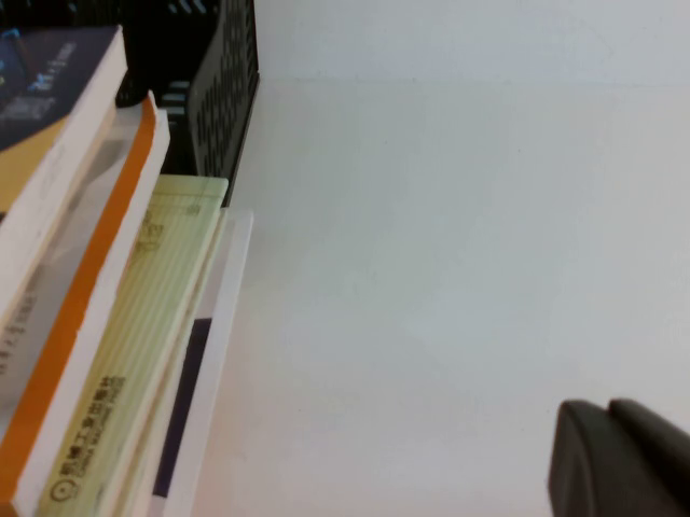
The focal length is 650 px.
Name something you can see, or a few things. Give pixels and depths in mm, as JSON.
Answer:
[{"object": "orange-edged book", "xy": [92, 292], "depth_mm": 203}, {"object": "pale green-spined book", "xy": [141, 357], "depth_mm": 219}, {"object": "stand", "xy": [221, 87], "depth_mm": 398}]

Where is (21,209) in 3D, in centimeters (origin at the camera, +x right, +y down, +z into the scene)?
(-9.7, -1.9, 19.9)

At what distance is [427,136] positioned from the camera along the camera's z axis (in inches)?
19.37

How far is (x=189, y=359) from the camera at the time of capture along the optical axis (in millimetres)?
267

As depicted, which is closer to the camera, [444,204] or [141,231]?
[141,231]

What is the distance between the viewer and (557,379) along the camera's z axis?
31.9 cm

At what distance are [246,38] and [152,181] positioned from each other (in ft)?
0.85

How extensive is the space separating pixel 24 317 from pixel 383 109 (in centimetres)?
38.0

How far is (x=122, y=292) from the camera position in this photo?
0.24 metres

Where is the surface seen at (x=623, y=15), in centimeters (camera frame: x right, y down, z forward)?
(22.5, -20.7, 52.9)

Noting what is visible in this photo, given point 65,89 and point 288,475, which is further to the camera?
point 288,475

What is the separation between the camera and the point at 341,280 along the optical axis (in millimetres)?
370

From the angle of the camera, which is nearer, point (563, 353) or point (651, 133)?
point (563, 353)

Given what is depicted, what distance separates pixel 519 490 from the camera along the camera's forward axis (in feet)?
0.90

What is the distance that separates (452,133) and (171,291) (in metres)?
0.31

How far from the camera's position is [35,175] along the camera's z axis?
20.8 centimetres

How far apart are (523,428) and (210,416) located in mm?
141

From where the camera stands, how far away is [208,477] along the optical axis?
0.909 feet
